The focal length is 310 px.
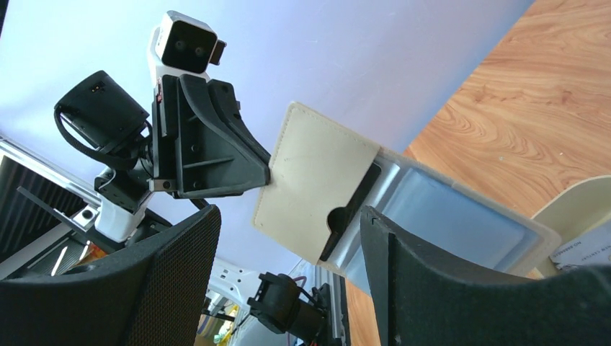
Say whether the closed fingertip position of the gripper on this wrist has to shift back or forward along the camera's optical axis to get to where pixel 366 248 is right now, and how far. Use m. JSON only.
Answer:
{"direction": "back", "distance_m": 0.019}

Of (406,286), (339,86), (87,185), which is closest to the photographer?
(406,286)

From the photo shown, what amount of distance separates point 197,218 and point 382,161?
0.372 feet

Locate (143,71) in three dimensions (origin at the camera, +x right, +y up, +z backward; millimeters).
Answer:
(-375, 235, -722)

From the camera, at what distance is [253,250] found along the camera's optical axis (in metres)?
0.92

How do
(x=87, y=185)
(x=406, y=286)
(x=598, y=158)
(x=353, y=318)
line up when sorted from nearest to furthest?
(x=406, y=286), (x=598, y=158), (x=353, y=318), (x=87, y=185)

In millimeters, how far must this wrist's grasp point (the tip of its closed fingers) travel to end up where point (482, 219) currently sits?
102

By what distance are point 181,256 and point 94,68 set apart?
2.694ft

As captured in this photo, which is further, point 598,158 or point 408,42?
point 408,42

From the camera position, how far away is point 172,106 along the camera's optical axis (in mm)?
250

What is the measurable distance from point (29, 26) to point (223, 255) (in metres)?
0.73

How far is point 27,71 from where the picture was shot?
74.0cm

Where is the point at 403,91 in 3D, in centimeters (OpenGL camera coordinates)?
(23.6, 18.6, -72.6)

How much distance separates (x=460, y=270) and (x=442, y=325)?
1.4 centimetres

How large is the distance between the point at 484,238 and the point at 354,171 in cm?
7.8

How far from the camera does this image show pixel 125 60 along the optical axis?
2.346ft

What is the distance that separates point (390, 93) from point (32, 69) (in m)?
0.86

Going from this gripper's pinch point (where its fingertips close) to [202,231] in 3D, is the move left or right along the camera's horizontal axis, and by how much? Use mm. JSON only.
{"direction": "left", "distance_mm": 33}

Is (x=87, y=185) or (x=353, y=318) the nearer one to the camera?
(x=353, y=318)

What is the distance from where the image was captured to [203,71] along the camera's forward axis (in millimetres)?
293

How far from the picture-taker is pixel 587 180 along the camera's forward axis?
265 millimetres

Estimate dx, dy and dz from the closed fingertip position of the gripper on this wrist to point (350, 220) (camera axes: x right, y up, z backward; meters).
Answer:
(0.038, -0.013, -0.056)

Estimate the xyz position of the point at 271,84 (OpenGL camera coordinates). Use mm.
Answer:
(-73, 208, -744)

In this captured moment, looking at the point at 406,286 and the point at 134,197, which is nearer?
the point at 406,286

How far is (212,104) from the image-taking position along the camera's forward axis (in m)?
0.26

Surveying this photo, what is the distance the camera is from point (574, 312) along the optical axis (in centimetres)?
3.6

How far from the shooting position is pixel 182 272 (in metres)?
0.10
